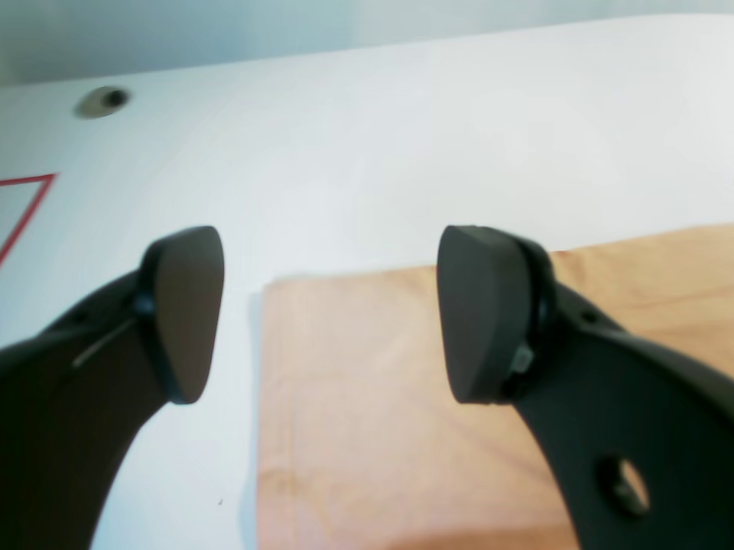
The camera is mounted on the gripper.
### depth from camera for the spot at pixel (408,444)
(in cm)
about 23.0 cm

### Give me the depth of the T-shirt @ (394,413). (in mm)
about 240 mm

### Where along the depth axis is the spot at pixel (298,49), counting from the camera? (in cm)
about 53.0 cm

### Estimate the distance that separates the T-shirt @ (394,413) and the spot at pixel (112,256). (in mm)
about 263 mm

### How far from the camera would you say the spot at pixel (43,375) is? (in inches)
about 2.3 in

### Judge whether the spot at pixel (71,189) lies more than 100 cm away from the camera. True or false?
false

